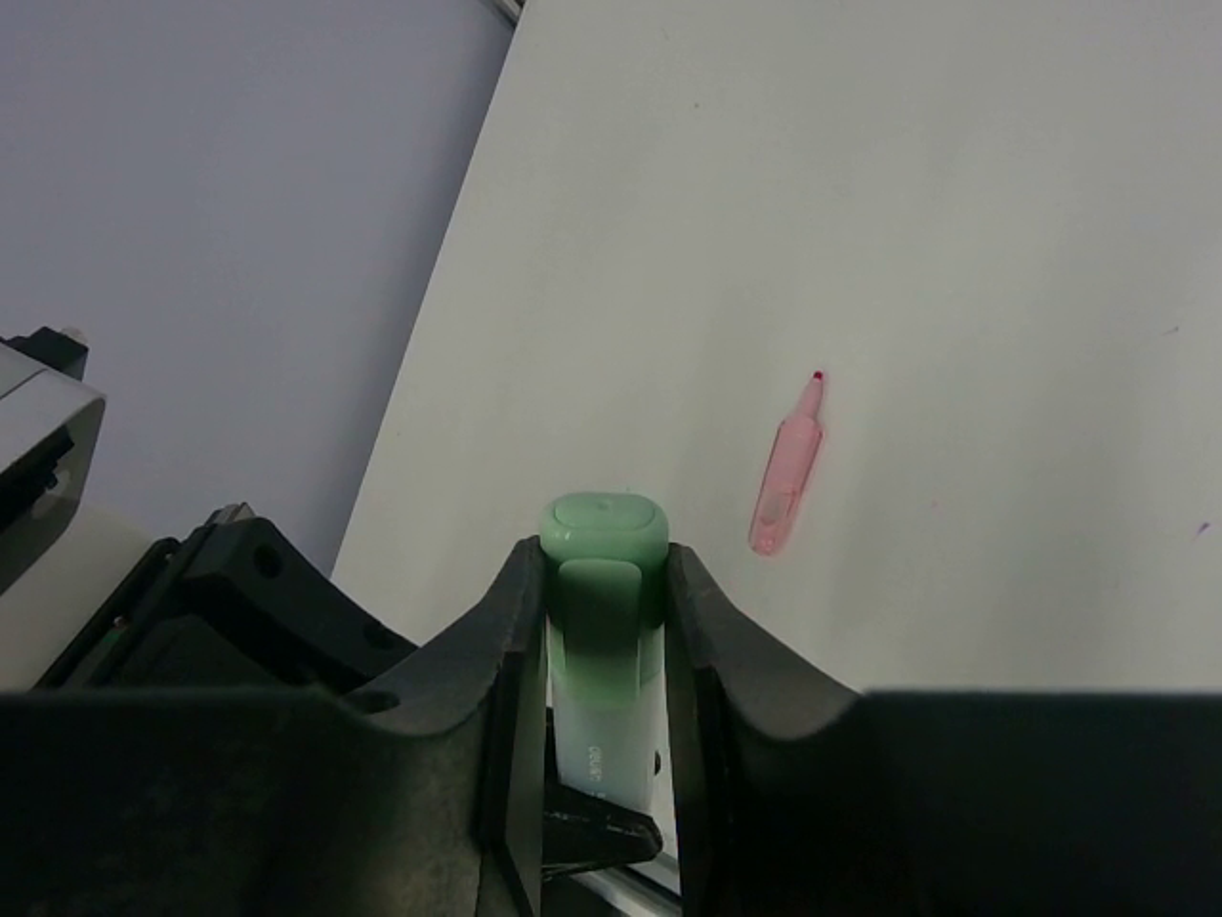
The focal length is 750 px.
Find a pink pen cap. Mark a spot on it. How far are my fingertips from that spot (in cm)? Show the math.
Where the fingertips would meet: pixel (609, 564), depth ≈ 14.9 cm
Pink pen cap: pixel (783, 478), depth ≈ 45.2 cm
Forward = object depth − fingertip depth = 45.2 − 14.9 = 30.3 cm
Right of the fingertips ≈ 10.1 cm
Down from the fingertips ≈ -1.2 cm
Distance = √(forward² + right² + down²) = √(30.3² + 10.1² + (-1.2)²) = 32.0 cm
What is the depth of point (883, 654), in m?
0.401
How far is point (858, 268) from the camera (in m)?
0.473
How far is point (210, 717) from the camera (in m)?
0.033
